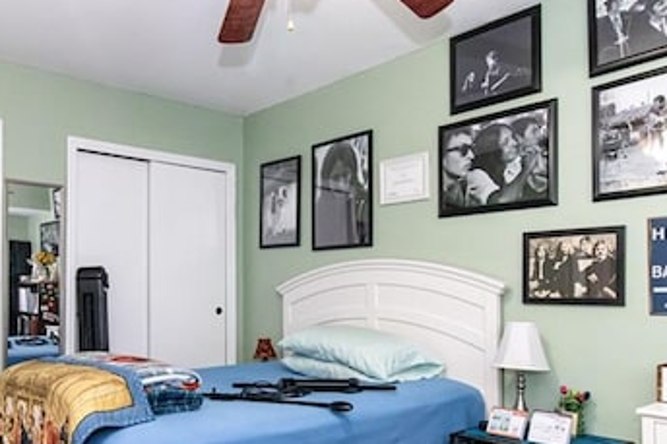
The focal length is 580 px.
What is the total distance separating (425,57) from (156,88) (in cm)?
165

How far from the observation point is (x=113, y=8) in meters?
2.72

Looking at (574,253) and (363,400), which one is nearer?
(363,400)

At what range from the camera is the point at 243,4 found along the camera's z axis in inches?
81.4

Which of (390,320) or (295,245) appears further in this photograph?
(295,245)

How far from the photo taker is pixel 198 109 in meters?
4.17

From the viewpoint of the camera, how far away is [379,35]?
3.22 metres

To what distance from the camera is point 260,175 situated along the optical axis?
4.27 m

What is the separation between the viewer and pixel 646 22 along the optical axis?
2695 mm

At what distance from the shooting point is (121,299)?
3.56m

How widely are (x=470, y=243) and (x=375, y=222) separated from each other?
1.99 ft

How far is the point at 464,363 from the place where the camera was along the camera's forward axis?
2.95 metres

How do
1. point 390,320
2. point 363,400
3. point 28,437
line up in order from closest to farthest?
1. point 28,437
2. point 363,400
3. point 390,320

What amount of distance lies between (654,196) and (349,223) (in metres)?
1.55

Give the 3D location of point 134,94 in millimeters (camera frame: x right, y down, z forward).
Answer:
(-1314, -837, 3786)

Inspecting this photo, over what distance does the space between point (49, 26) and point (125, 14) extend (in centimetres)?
41

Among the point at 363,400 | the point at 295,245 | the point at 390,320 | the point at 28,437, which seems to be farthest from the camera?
the point at 295,245

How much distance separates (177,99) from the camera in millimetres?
3998

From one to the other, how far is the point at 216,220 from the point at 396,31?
1779 millimetres

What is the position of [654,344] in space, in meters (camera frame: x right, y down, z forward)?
(1.23, 0.50, 2.52)

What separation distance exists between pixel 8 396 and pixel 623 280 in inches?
98.5

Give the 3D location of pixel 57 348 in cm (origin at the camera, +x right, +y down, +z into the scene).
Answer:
(-165, 75, 321)

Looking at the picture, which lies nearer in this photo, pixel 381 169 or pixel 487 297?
pixel 487 297
